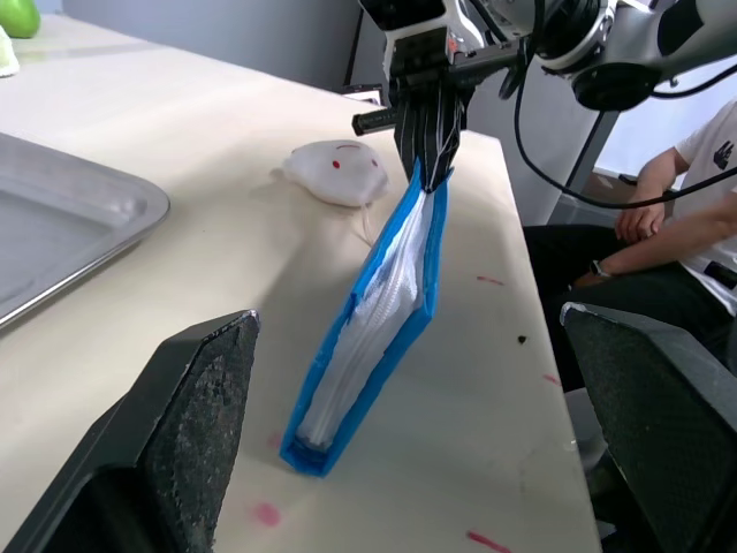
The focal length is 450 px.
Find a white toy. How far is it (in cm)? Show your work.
Position in the image: (336, 173)
Opposite edges: (282, 164), (387, 179)
Span in the image = √((387 - 282)² + (179 - 164)²) = 106 px
True span ≈ 9.1 cm
Depth = focal length × true span / span in the image = 450 × 9.1 / 106 = 38.6 cm
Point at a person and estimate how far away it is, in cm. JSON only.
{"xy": [679, 220], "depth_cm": 98.6}
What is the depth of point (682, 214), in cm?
107.5
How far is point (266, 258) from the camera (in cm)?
28.6
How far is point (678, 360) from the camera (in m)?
0.069
